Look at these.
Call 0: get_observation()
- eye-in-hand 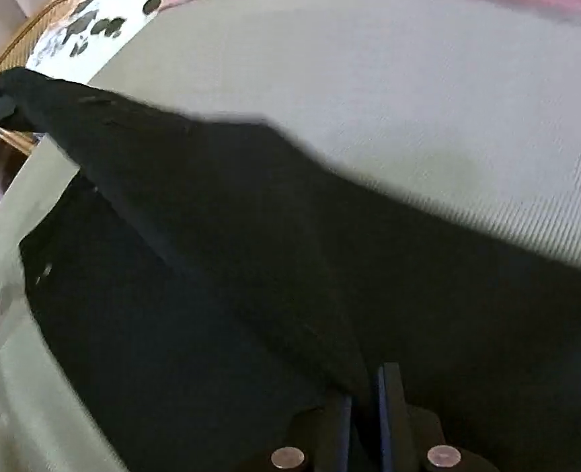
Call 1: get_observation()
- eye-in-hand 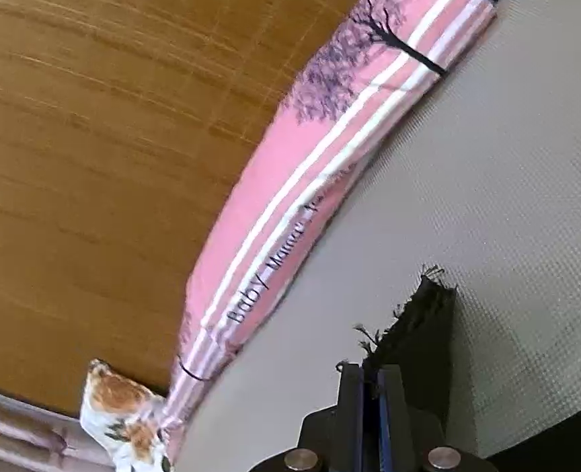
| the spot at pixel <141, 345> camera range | 928 millimeters |
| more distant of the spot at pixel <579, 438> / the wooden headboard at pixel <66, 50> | the wooden headboard at pixel <66, 50> |
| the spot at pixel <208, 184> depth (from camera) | 640 millimeters |
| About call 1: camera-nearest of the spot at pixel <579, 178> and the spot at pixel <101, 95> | the spot at pixel <579, 178> |
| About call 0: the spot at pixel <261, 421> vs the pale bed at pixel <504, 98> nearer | the spot at pixel <261, 421> |
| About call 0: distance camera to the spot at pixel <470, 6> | 308 millimeters |
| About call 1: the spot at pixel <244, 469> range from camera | 470 millimeters |
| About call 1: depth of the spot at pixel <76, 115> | 542 millimeters |
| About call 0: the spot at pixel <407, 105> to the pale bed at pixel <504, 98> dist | 68 millimeters |
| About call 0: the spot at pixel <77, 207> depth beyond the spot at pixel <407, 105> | 128 millimeters |
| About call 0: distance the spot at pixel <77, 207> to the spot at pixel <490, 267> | 394 millimeters |
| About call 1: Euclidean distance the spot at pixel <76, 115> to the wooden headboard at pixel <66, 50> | 104 millimeters |
